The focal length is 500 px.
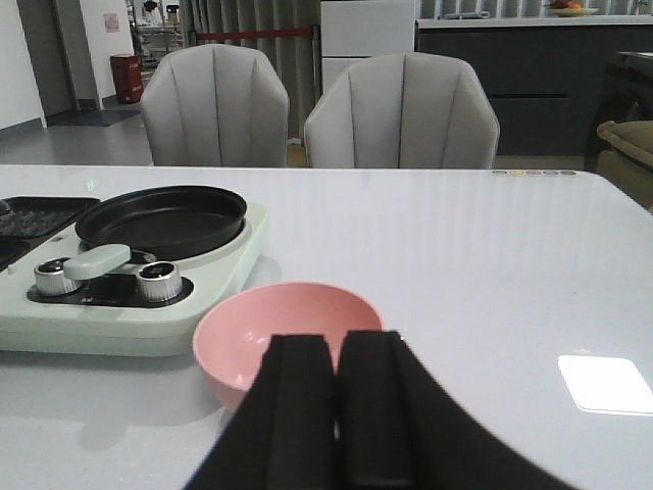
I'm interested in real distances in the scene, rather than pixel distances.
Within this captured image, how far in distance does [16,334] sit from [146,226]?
0.180 m

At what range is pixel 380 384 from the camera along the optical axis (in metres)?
0.094

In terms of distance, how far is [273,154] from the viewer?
1.744 metres

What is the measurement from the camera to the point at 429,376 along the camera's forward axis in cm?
9.3

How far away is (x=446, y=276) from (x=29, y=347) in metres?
0.389

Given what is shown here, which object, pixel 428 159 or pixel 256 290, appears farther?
pixel 428 159

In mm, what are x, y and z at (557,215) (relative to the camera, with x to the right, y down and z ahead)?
(314, -23, 679)

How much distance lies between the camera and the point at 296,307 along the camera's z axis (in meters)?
0.404

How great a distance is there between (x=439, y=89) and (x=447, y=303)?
913 mm

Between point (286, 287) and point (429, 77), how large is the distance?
1030mm

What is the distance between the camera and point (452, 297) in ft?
1.622

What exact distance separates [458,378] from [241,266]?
0.207 m

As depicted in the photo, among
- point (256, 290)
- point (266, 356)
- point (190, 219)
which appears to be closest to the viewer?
point (266, 356)

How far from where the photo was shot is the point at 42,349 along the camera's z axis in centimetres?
39.2

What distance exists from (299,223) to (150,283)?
0.315 metres

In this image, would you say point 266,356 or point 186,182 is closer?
point 266,356

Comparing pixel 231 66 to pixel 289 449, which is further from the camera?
pixel 231 66

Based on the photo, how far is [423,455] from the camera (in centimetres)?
7.4

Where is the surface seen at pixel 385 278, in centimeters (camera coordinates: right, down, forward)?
(6.5, 4.8, 53.5)

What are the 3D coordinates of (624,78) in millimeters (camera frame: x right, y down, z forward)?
(1100, -567, 1852)

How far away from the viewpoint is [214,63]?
175.8cm

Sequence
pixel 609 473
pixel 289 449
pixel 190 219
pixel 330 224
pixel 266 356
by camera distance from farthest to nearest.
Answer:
pixel 330 224, pixel 190 219, pixel 609 473, pixel 266 356, pixel 289 449

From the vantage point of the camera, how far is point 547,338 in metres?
0.432
